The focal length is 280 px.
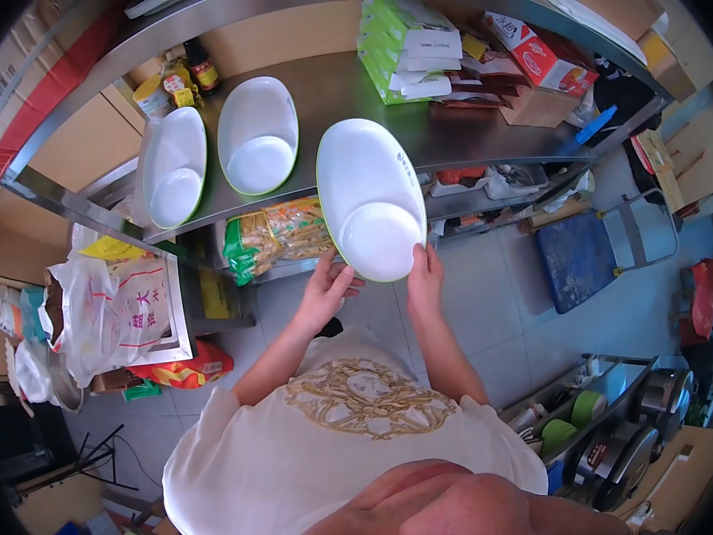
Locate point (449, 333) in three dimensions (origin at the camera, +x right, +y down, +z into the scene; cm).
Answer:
(16.1, 11.4, 44.6)

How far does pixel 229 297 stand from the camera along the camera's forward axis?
52.38 inches

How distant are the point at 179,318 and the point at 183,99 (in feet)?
2.179

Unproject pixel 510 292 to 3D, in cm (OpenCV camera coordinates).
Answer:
(103.2, 16.9, 163.0)

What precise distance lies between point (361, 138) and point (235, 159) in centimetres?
28.1

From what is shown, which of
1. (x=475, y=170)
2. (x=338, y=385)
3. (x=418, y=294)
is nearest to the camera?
(x=338, y=385)

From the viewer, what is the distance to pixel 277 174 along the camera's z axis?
0.532m

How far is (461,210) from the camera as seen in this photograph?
45.90 inches

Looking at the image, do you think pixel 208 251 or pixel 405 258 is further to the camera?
pixel 208 251

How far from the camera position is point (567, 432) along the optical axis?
81.8 cm

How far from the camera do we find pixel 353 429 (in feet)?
0.782

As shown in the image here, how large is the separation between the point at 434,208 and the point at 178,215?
2.999 ft

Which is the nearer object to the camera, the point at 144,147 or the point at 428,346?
the point at 428,346

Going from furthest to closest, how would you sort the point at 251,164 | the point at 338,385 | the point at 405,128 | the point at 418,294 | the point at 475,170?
1. the point at 475,170
2. the point at 405,128
3. the point at 251,164
4. the point at 418,294
5. the point at 338,385

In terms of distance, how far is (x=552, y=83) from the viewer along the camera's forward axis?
451mm

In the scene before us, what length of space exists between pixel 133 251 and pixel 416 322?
88.1 cm

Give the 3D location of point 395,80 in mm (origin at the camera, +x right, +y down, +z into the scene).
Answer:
(86, -413, 499)

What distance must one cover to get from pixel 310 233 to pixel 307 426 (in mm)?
665

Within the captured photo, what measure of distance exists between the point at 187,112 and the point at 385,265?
2.172ft

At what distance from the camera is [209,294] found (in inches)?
46.76

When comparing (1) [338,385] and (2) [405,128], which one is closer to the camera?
(1) [338,385]

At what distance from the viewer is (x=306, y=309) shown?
43.4 centimetres

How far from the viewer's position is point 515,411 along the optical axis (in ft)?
4.463
